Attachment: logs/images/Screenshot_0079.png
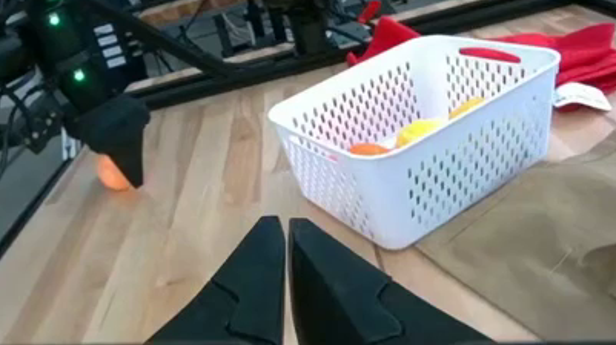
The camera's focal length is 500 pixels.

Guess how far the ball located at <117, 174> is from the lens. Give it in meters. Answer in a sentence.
In camera coordinates, the ball located at <117, 174> has a depth of 0.540m.

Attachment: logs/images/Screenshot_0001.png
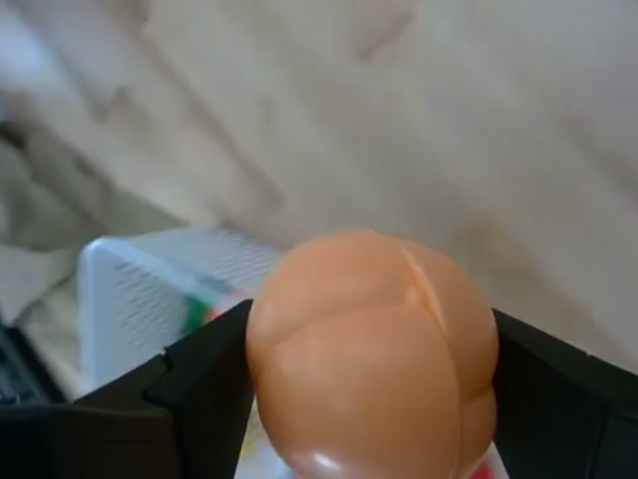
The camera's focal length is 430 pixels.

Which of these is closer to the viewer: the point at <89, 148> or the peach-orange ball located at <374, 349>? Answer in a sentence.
In the comparison between the point at <89, 148> and the peach-orange ball located at <374, 349>, the closer to the camera is the peach-orange ball located at <374, 349>.

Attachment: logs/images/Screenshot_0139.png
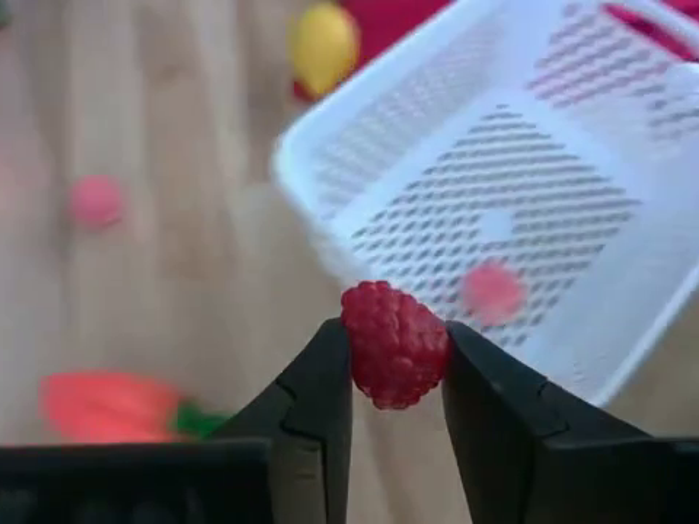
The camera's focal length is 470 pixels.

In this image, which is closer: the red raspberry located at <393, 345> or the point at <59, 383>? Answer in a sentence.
Measured from the camera, the closer of the red raspberry located at <393, 345> and the point at <59, 383> is the red raspberry located at <393, 345>.

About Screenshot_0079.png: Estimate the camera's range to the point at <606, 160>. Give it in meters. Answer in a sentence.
In camera coordinates, the point at <606, 160> has a depth of 0.376m.

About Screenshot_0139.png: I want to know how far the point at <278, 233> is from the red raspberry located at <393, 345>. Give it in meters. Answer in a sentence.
The segment joining the point at <278, 233> and the red raspberry located at <393, 345> has a length of 0.178m.

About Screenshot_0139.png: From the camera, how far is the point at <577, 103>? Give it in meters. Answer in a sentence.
The photo places the point at <577, 103> at a depth of 0.274m.

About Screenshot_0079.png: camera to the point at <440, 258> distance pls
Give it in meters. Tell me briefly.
The depth of the point at <440, 258> is 0.350m.

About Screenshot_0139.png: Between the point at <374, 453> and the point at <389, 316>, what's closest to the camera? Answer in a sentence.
Looking at the point at <374, 453> and the point at <389, 316>, what sits nearer the lens is the point at <389, 316>.

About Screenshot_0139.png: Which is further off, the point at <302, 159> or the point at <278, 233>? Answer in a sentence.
Given the point at <302, 159> and the point at <278, 233>, the farther one from the lens is the point at <278, 233>.

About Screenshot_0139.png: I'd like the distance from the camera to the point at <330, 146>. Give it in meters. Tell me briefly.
The point at <330, 146> lies at roughly 0.207m from the camera.

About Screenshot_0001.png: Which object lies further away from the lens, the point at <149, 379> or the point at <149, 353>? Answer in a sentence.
Given the point at <149, 379> and the point at <149, 353>, the farther one from the lens is the point at <149, 353>.

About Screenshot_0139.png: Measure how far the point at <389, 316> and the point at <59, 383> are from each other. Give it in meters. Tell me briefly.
Straight-line distance, the point at <389, 316> to the point at <59, 383>: 0.173m.

